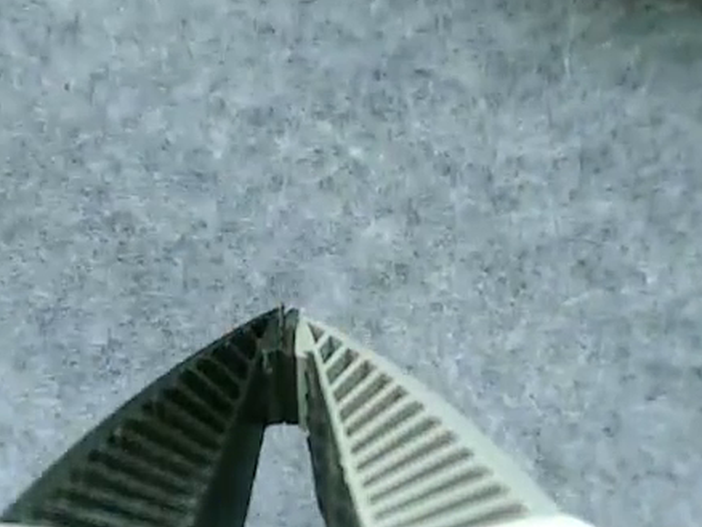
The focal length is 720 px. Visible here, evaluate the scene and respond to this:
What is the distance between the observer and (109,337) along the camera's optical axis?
5.93 inches

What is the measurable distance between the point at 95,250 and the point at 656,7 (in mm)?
121

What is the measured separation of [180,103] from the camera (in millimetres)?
145

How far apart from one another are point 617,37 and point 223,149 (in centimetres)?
8.0

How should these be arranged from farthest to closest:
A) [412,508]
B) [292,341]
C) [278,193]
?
[278,193] → [292,341] → [412,508]

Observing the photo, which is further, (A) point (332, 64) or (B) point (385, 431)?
(A) point (332, 64)

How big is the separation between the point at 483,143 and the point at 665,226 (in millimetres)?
38

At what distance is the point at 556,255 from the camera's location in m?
0.143

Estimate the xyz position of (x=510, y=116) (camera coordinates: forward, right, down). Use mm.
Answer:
(141, 31, -29)

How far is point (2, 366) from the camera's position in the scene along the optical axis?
15.2 cm

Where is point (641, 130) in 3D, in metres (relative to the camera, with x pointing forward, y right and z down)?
(0.140, 0.056, -0.026)

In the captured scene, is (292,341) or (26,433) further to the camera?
(26,433)

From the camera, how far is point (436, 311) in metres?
0.146

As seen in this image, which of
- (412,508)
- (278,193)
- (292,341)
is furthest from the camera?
(278,193)

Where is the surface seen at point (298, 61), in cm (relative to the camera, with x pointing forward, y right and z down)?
(14.2, -1.0, -4.0)

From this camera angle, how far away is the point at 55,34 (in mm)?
145

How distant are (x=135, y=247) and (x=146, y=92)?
0.032m

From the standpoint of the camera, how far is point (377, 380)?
108mm

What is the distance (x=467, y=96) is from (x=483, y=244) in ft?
0.096

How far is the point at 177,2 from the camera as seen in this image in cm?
14.3

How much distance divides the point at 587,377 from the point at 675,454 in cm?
2.2

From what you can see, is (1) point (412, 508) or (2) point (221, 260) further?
(2) point (221, 260)

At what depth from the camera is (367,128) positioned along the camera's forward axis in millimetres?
143
